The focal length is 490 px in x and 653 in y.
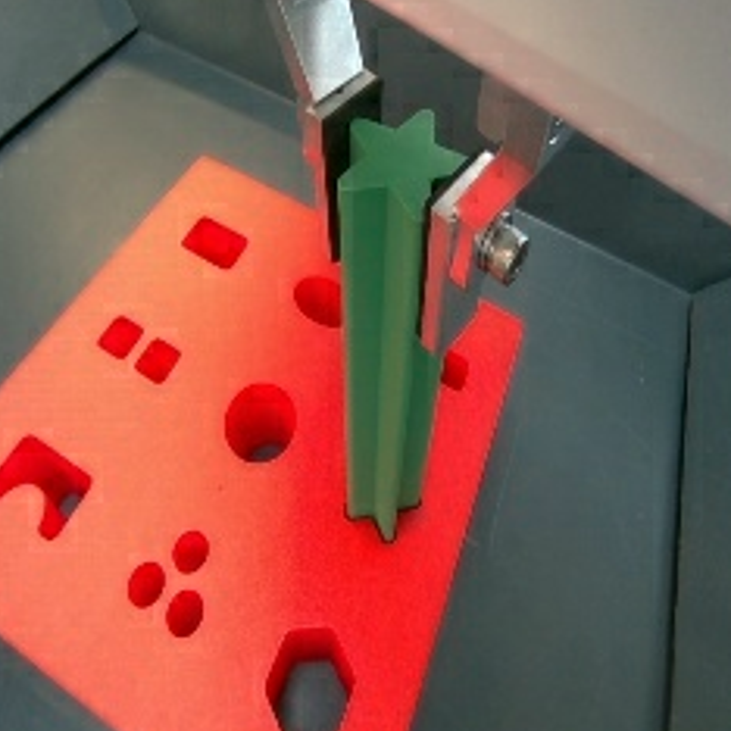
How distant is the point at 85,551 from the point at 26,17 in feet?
1.237

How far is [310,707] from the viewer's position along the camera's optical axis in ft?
0.761

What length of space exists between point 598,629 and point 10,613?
11.16 inches

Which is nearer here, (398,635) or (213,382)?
(398,635)

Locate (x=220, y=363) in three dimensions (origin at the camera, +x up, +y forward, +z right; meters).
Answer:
(0.001, 0.259, -0.077)

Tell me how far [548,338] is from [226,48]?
348 millimetres

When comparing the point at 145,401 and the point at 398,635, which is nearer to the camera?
the point at 398,635

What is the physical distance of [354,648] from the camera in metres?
0.202

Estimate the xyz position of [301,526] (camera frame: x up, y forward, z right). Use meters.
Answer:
(-0.056, 0.224, -0.029)

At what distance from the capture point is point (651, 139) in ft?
0.223

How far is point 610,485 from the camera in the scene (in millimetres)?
303

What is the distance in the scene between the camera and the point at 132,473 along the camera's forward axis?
0.228m

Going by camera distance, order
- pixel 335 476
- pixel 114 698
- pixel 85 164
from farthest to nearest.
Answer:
pixel 85 164 → pixel 335 476 → pixel 114 698

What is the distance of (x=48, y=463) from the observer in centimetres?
24.2

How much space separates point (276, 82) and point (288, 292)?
234mm

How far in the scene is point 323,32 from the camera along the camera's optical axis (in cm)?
12.8

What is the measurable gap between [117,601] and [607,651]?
24.6 cm

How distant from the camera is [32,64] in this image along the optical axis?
0.412 m

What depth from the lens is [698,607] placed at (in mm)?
257

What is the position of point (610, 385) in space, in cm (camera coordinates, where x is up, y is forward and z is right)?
(-1.1, 33.7, 17.1)

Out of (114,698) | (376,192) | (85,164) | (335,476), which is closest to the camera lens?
(376,192)

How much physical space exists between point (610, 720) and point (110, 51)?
56.3cm

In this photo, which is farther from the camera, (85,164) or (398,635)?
(85,164)
